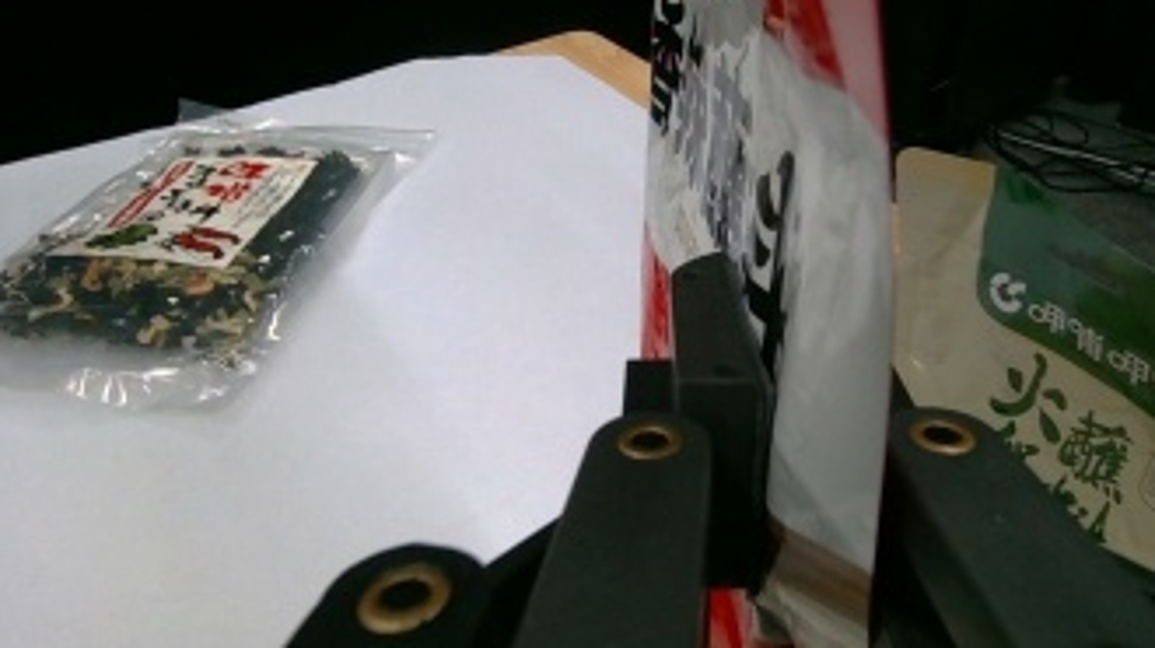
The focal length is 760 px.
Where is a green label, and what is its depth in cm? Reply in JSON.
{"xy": [1065, 288], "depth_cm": 20.1}
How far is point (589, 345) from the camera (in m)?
0.40
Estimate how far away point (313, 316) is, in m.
0.41
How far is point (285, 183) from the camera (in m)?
0.49
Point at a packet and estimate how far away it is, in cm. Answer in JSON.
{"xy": [124, 316], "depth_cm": 38.6}
